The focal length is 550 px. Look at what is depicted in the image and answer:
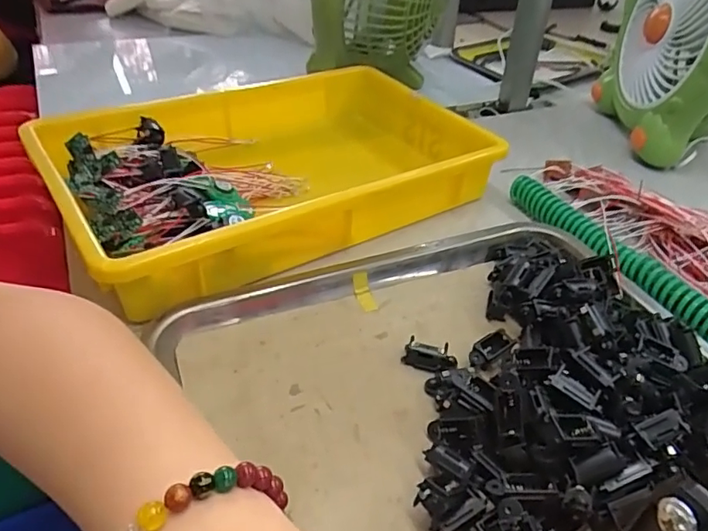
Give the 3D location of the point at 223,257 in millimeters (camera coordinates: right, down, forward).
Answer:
(-90, -5, 388)

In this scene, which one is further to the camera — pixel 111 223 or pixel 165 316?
pixel 111 223

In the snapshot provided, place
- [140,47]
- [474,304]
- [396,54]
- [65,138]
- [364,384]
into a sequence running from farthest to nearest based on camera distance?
1. [140,47]
2. [396,54]
3. [65,138]
4. [474,304]
5. [364,384]

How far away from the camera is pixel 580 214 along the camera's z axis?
503 mm

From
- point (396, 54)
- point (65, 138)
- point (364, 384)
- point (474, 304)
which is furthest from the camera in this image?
point (396, 54)

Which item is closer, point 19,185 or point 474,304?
point 474,304

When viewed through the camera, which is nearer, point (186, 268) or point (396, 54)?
point (186, 268)

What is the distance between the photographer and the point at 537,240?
46.0 centimetres

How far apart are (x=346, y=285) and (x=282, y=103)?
27.7cm

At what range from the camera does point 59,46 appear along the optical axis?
925 mm

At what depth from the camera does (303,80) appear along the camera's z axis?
62.3cm

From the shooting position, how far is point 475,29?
1.12 meters

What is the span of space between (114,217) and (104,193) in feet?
0.08

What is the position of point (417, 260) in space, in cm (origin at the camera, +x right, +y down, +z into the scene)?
(5.1, -0.4, 43.7)

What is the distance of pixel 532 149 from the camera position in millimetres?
694

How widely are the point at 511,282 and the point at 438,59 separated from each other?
0.62 metres

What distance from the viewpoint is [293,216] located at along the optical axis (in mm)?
404

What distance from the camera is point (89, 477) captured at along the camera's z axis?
224 millimetres

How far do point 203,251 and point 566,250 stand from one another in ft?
0.91

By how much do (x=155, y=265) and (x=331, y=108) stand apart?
0.35 m

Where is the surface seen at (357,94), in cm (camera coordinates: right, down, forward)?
(0.4, -20.0, 64.0)

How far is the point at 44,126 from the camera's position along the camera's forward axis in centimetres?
49.8

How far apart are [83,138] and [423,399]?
36.0cm
